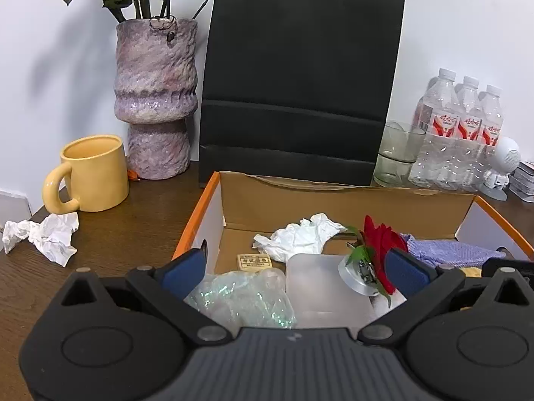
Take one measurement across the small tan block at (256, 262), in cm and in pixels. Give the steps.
Real span: about 3.2 cm
Edge pixels: (237, 264), (272, 262)
Span in the image = sqrt((272 - 237)^2 + (264 - 262)^2) = 35 px
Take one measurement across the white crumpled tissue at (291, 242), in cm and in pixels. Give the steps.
Real span: about 8.3 cm
Edge pixels: (263, 251), (343, 226)
Span in the image = sqrt((343 - 263)^2 + (251 - 226)^2) = 84 px
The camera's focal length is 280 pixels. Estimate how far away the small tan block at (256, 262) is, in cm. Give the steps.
Distance from the camera = focal length * real span / span in the image = 280 * 3.2 / 35 = 25.6 cm
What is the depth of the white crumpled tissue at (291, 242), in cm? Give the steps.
Distance from the camera = focal length * real span / span in the image = 280 * 8.3 / 84 = 27.7 cm
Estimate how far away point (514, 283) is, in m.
0.07
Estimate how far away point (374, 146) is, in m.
0.38
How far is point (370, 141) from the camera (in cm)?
38.0
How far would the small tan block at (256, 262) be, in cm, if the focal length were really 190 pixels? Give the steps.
Distance from the camera = focal length * real span / span in the image = 190 * 3.2 / 35 = 17.4 cm
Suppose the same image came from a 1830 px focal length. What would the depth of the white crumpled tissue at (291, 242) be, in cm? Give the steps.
Distance from the camera = focal length * real span / span in the image = 1830 * 8.3 / 84 = 180.8 cm
